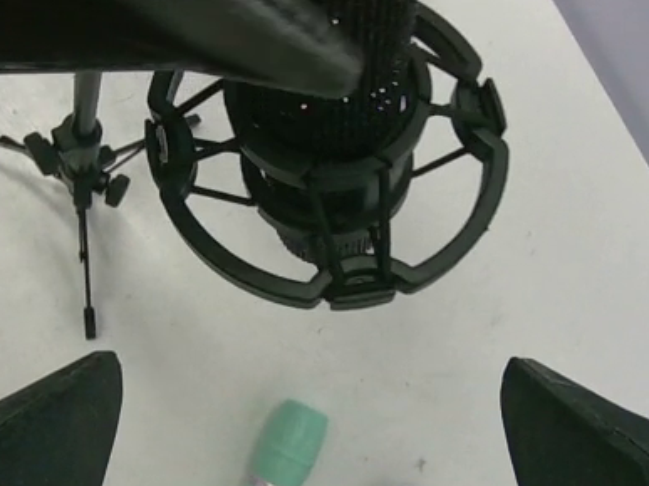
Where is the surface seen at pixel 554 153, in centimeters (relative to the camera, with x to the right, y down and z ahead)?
(21.9, -8.5, 63.6)

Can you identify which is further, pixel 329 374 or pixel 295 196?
pixel 329 374

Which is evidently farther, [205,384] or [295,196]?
[205,384]

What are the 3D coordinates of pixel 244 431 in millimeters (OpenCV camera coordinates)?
(-62, 145, 499)

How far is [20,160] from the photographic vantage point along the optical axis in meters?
0.469

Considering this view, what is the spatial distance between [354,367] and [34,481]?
44.6 centimetres

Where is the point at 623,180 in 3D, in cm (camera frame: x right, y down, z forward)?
(29.8, -6.2, 66.3)

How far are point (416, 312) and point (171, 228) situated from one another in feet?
0.708

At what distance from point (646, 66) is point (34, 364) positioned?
59.3cm

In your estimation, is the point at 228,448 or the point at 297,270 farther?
the point at 297,270

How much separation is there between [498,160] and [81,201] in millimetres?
343

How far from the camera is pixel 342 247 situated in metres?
0.179

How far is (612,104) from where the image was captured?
67.4cm

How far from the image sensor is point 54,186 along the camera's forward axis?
475mm

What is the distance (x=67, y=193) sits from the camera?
477 mm

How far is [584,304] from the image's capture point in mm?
628

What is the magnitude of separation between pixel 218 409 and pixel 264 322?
7.5 centimetres

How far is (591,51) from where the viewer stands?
26.30 inches

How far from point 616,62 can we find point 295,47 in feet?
2.109

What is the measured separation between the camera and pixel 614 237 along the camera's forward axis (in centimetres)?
65.0

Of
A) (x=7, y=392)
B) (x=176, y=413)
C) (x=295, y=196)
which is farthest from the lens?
(x=176, y=413)

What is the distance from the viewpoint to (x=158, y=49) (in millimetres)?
108

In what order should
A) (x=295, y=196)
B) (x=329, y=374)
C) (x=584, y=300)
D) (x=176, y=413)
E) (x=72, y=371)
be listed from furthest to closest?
(x=584, y=300)
(x=329, y=374)
(x=176, y=413)
(x=295, y=196)
(x=72, y=371)
